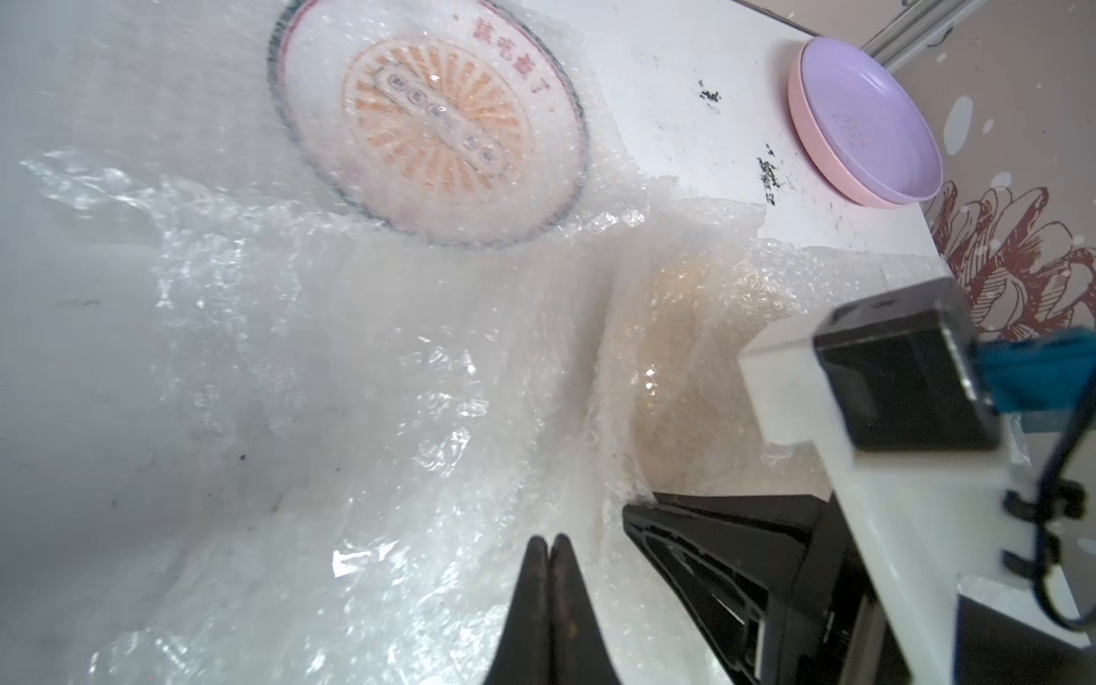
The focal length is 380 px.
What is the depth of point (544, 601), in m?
0.072
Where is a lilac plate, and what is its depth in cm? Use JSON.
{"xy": [873, 124], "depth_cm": 44.6}
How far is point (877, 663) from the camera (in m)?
0.101
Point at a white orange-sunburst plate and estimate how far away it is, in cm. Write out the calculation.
Location: (474, 177)
Edge pixels: (287, 122), (584, 122)
Size in the image = 584 - 287 = 297 px
Actual size ≈ 17.6 cm
Depth = focal length × actual size / size in the image = 380 × 17.6 / 297 = 22.5 cm
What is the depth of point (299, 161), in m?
0.196
